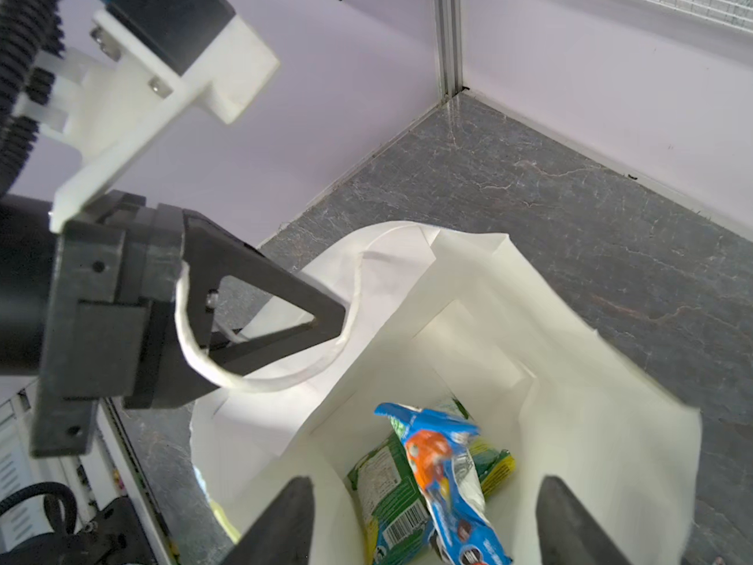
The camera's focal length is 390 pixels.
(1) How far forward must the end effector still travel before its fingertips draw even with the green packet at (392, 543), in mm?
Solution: Looks like 113mm.
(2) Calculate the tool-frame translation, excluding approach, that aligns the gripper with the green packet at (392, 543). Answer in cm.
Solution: The alignment correction needed for the green packet at (392, 543) in the gripper's own frame is 2.2cm to the left and 20.2cm down.
